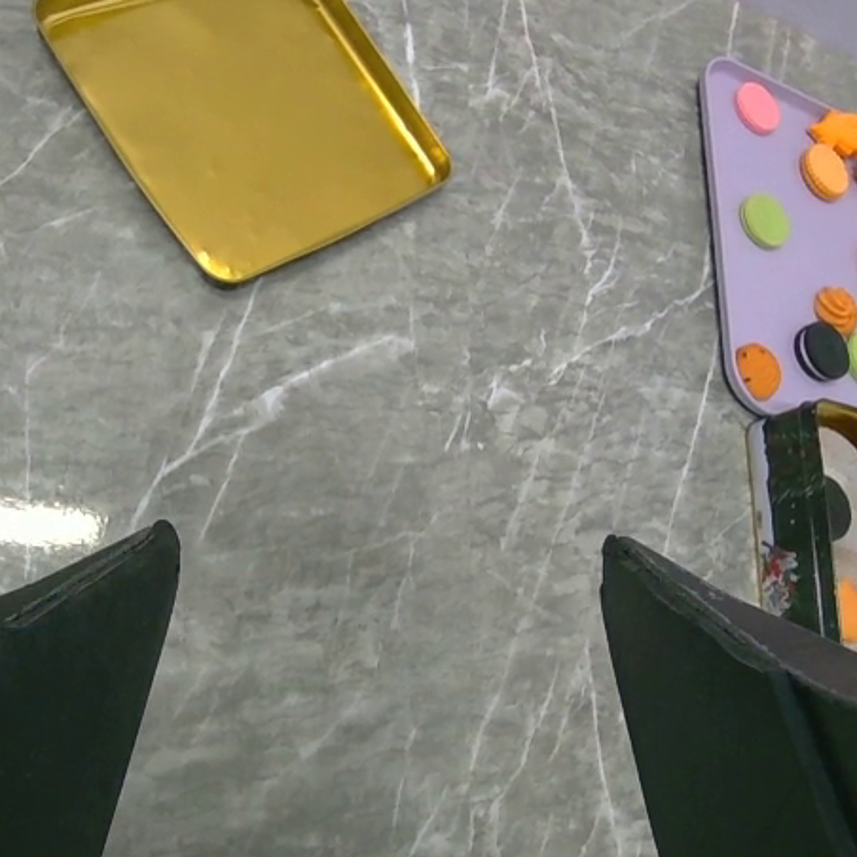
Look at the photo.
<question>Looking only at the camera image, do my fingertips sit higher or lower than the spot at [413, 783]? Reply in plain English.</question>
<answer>In the camera image, the fingertips appear higher than the spot at [413, 783].</answer>
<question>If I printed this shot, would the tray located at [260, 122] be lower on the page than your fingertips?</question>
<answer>No.</answer>
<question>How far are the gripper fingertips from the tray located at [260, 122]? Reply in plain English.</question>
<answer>Around 347mm, I'd say.</answer>
